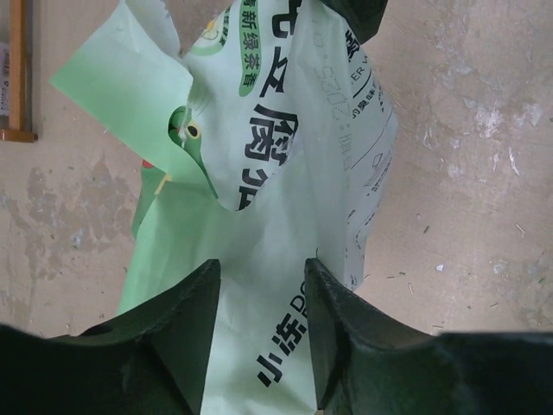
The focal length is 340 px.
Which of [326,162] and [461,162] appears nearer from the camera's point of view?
[326,162]

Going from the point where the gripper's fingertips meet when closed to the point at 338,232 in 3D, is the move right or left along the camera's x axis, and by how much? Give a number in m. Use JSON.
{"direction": "right", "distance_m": 0.031}

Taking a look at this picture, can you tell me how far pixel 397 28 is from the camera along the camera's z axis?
0.266 metres

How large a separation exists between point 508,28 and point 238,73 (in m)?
0.218

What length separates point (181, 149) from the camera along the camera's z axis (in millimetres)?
182

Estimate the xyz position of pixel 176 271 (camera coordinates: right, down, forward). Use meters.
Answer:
(-0.054, 0.032, 0.173)

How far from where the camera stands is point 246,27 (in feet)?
0.528

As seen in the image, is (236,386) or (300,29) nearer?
(300,29)

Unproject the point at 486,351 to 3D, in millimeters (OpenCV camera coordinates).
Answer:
(20, 14, 33)

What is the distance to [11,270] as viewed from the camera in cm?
39.1

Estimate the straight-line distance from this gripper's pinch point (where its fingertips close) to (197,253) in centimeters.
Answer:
4.2

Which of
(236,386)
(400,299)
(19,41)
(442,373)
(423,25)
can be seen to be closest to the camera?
(442,373)

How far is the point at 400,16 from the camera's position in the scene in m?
0.264

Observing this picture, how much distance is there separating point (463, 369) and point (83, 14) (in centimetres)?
41.4

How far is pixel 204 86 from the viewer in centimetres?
17.7

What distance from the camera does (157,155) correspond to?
0.613 ft

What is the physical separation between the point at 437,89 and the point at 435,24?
0.049 meters

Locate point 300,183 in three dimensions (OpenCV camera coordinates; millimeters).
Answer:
(9, -12, 153)

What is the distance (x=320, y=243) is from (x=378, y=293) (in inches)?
7.42

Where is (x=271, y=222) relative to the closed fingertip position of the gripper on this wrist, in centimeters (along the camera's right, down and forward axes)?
(0.4, -1.9, 0.9)

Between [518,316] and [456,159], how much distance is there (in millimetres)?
141

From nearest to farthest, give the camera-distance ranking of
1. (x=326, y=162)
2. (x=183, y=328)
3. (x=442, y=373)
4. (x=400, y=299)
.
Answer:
(x=442, y=373) < (x=183, y=328) < (x=326, y=162) < (x=400, y=299)

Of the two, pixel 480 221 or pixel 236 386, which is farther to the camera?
pixel 480 221

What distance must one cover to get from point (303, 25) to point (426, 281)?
24.6 cm

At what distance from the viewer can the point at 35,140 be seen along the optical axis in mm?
357

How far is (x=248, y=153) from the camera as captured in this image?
0.170 metres

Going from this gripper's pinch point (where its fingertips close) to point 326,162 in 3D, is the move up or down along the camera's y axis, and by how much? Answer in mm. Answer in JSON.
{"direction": "up", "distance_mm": 42}
